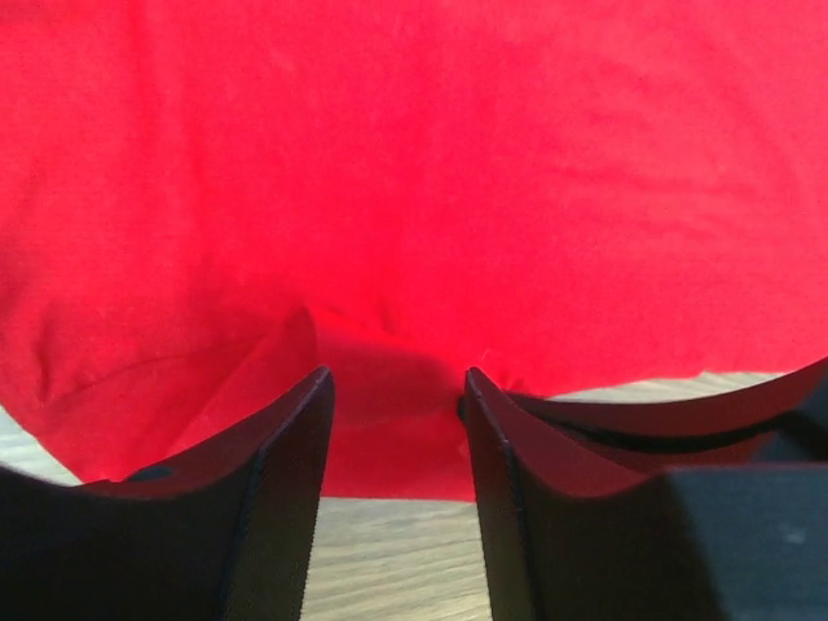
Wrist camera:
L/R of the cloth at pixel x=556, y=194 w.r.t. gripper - Right.
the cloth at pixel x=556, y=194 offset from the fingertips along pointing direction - 13.9 cm.
